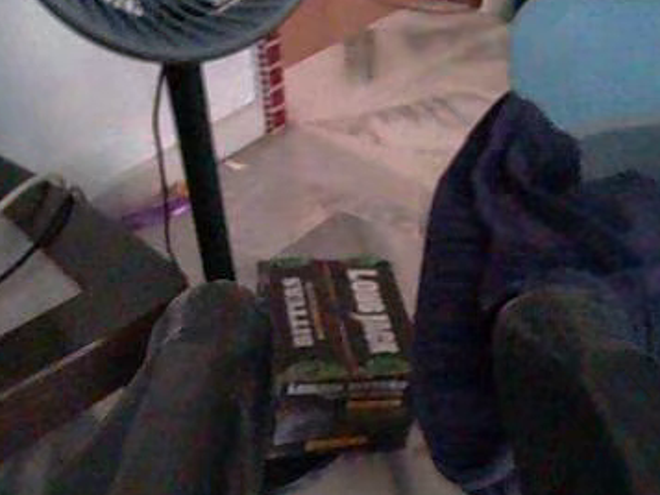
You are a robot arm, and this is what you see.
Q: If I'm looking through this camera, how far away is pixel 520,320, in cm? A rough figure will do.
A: Estimated at 9 centimetres.
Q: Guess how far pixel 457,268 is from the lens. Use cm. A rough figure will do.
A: Somewhere near 34 centimetres.
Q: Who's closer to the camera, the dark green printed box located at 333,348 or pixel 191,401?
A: Pixel 191,401.
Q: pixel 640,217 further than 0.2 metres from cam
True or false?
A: true
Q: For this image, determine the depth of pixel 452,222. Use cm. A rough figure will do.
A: The camera is 36 centimetres from pixel 452,222.
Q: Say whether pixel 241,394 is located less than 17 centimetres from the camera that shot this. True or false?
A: true
